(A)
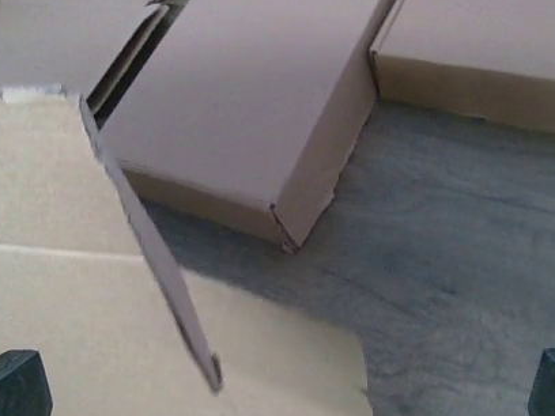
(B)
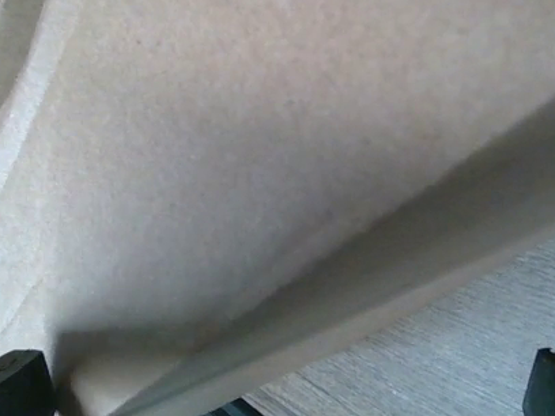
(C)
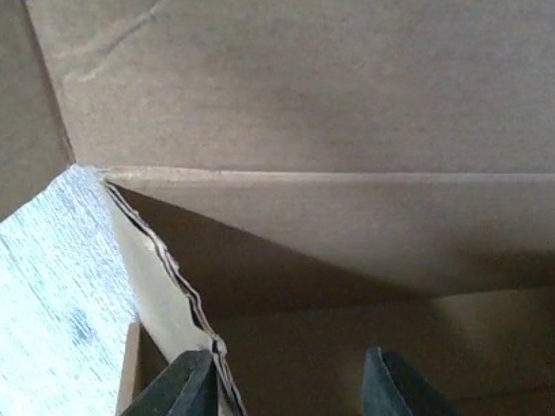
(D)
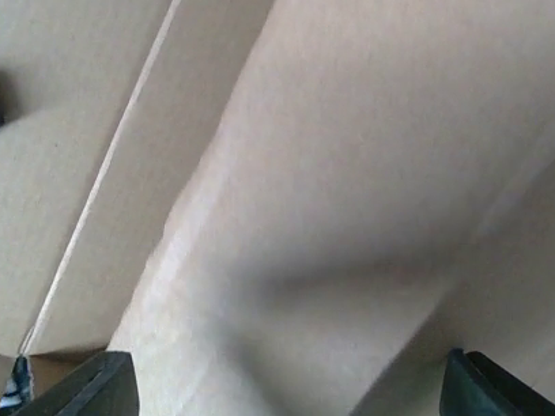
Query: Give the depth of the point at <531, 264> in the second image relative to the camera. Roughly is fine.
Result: 210 millimeters
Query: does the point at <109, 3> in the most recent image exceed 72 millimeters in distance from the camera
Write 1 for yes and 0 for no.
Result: 1
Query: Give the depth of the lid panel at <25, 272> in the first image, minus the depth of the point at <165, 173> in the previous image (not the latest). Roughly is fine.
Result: 98 millimeters
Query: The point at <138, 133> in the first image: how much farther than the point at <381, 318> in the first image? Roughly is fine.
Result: 68 millimeters
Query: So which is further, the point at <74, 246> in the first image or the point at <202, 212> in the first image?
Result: The point at <202, 212> in the first image
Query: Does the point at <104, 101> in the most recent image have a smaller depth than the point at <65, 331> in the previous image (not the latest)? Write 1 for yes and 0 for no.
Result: 1
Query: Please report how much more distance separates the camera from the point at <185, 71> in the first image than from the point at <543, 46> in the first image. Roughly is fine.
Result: 85 millimeters
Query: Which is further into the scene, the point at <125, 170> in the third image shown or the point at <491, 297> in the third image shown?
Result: The point at <491, 297> in the third image shown
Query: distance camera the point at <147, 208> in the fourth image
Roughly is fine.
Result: 196 millimeters
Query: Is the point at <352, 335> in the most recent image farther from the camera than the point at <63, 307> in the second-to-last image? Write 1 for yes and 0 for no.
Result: 0
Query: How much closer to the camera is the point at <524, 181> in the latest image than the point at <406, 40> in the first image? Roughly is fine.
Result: 326 millimeters
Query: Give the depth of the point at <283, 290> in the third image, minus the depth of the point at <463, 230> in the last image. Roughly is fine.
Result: 115 millimeters
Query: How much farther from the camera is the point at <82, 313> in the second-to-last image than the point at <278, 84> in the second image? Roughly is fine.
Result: 177 millimeters
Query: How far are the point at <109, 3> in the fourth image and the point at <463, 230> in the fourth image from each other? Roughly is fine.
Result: 125 millimeters
